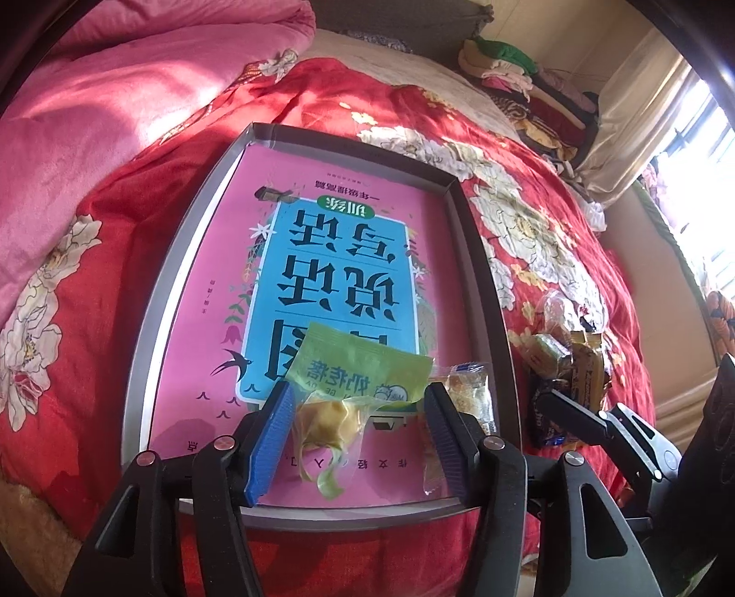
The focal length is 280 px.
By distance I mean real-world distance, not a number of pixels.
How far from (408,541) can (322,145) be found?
13.20 inches

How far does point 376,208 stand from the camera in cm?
25.2

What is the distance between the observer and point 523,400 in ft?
0.665

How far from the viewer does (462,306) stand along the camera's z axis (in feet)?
0.745

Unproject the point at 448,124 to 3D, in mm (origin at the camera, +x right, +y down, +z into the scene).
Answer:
(158, -343, 465)

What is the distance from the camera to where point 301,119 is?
29.6cm

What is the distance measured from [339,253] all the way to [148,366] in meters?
0.152

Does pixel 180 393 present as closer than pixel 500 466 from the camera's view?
No

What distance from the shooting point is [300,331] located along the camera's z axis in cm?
17.1

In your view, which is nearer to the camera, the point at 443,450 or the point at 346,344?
the point at 443,450

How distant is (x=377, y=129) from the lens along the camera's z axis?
351 mm

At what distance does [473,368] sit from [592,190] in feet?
5.912

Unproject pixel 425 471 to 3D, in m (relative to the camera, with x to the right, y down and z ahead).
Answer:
(0.037, 0.107, 0.150)

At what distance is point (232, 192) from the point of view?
0.205 meters

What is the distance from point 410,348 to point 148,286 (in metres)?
0.188

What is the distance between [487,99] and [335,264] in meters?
1.188

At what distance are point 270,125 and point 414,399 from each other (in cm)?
26.7

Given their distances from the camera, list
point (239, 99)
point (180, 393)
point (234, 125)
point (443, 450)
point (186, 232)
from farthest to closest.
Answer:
point (239, 99), point (234, 125), point (186, 232), point (180, 393), point (443, 450)

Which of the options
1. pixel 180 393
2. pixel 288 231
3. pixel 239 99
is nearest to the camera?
pixel 180 393

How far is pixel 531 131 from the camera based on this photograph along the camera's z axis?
1241mm

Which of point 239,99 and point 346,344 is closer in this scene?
point 346,344

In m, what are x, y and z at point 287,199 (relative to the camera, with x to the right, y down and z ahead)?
(-0.066, -0.083, 0.221)

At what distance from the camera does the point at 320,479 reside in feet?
0.378
